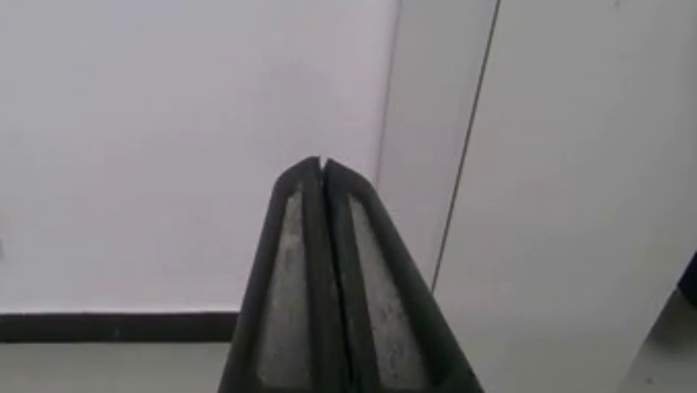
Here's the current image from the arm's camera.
<question>Which is nearest the camera out of the spot at pixel (529, 367) and the spot at pixel (459, 212)?</question>
<answer>spot at pixel (459, 212)</answer>
<question>Is the distance from the camera to the spot at pixel (75, 112) smaller than the distance from the camera to the spot at pixel (151, 342)?</question>
<answer>yep</answer>
<question>Let me know the depth of the spot at pixel (630, 95). I need it in cm. Leave out the unit.</question>
<answer>52.2</answer>
<question>The spot at pixel (457, 233): less than 30 centimetres from camera?</question>
<answer>nope</answer>
<question>Depth estimate for the spot at pixel (445, 149), please. I need it in cm. Leave out the unit.</question>
<answer>57.0</answer>
